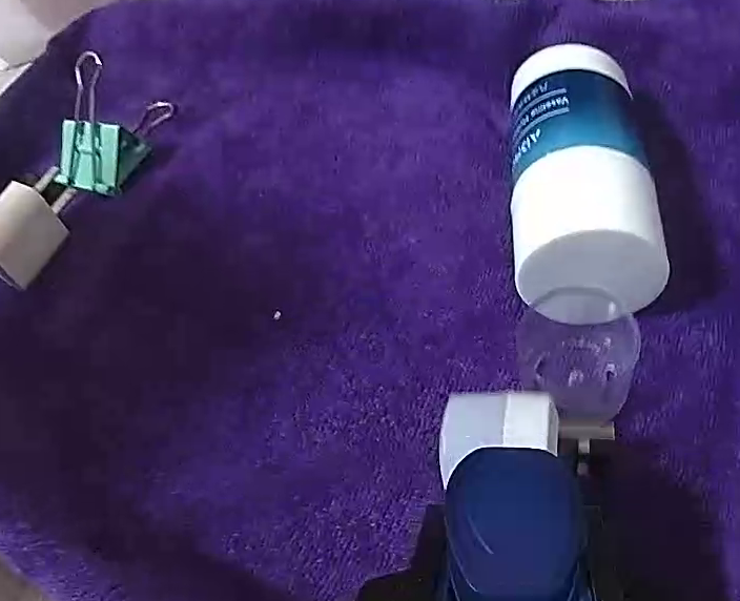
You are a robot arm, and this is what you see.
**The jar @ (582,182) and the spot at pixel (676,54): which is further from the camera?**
the spot at pixel (676,54)

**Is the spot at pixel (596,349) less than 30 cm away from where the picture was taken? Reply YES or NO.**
YES

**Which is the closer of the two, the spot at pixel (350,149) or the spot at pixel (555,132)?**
the spot at pixel (555,132)

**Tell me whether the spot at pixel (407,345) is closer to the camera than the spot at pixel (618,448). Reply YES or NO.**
NO

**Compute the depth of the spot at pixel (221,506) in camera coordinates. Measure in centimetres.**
about 15.0 cm

